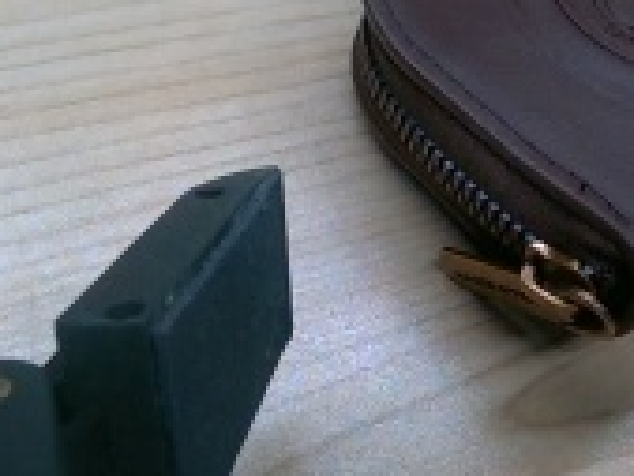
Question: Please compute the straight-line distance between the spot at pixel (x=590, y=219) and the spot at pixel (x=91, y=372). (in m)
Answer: 0.065 m.

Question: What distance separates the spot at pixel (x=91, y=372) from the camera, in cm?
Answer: 7.1 cm.

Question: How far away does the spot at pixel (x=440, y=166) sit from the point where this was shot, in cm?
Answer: 12.3 cm.

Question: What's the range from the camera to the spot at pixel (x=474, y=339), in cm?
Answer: 12.9 cm.

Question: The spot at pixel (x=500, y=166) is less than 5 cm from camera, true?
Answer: Nope.

